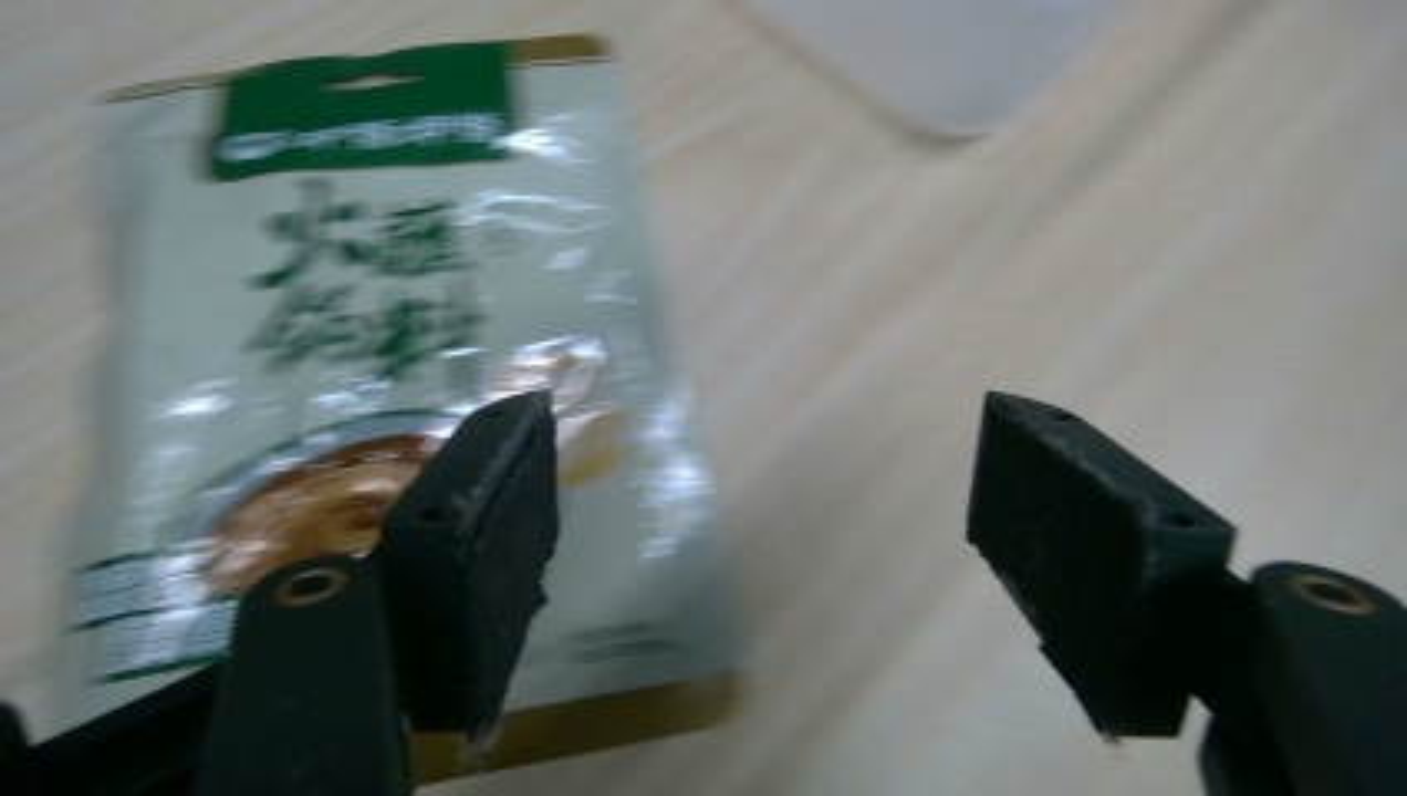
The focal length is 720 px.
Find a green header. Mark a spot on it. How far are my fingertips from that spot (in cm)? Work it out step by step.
Where the fingertips would meet: pixel (768, 439), depth ≈ 11.2 cm
Green header: pixel (413, 107), depth ≈ 18.5 cm
Ahead = object depth − fingertip depth = 18.5 − 11.2 = 7.3 cm
Right of the fingertips ≈ -8.5 cm
Down from the fingertips ≈ -8.1 cm
Distance = √(ahead² + right² + down²) = √(7.3² + (-8.5)² + (-8.1)²) = 13.8 cm
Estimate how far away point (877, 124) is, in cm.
19.8
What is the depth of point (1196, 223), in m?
0.191
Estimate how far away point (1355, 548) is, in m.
0.157
